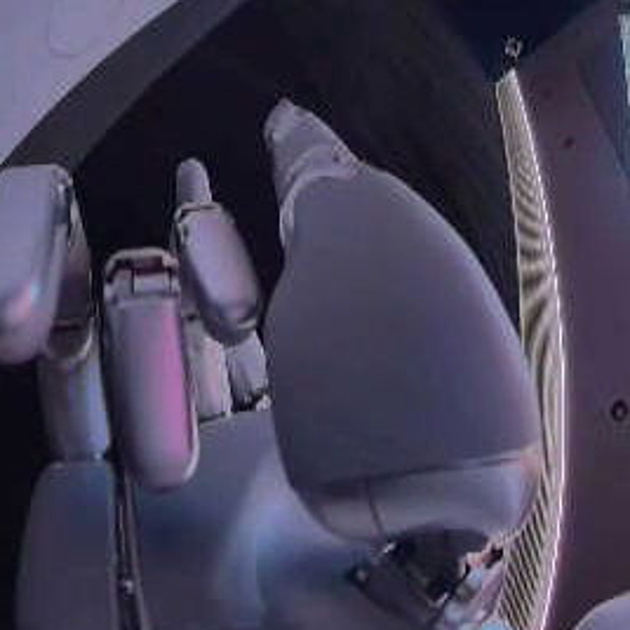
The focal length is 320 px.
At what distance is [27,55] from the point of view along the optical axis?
89mm

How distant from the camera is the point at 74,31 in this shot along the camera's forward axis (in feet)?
0.36

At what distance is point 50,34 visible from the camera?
9.5 centimetres

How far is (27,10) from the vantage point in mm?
71

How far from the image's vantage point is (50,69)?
4.40 inches
